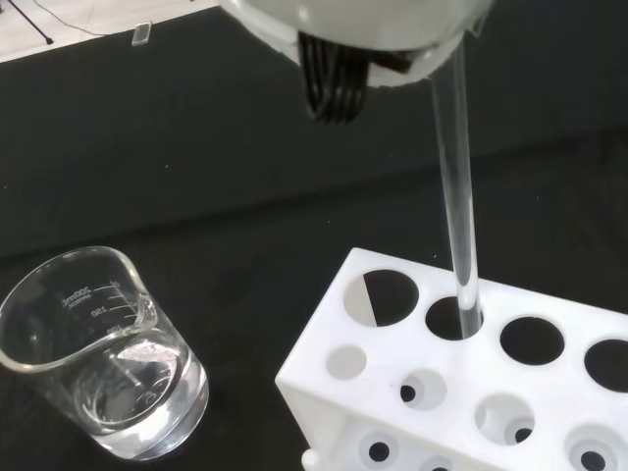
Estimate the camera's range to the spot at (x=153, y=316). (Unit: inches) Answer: It's 10.5 in away.
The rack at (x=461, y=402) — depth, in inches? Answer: About 8.3 in.
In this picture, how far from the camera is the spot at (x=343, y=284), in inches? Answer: About 10.2 in from the camera.
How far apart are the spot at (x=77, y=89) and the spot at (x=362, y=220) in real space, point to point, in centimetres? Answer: Straight line: 37.7 cm.
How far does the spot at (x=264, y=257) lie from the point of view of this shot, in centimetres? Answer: 39.9 cm.
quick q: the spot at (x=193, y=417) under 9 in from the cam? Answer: no
